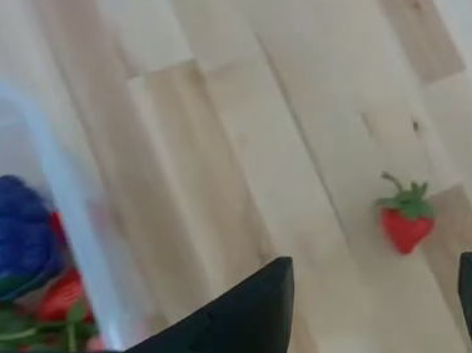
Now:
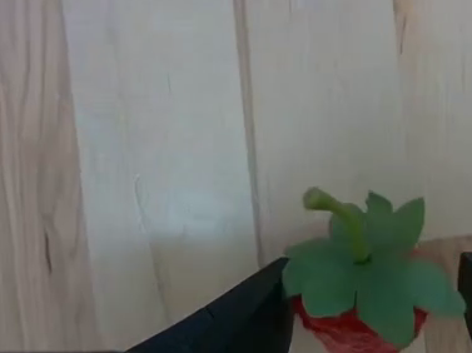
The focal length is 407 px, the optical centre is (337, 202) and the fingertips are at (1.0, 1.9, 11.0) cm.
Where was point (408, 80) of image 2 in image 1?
[378, 145]
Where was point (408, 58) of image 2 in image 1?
[375, 136]
